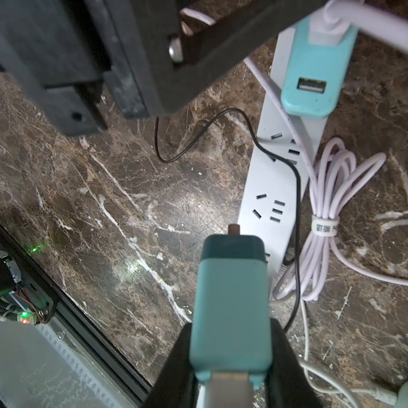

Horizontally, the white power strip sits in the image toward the right.
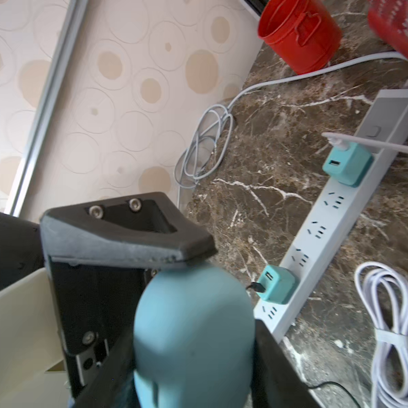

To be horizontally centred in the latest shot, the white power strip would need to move left.
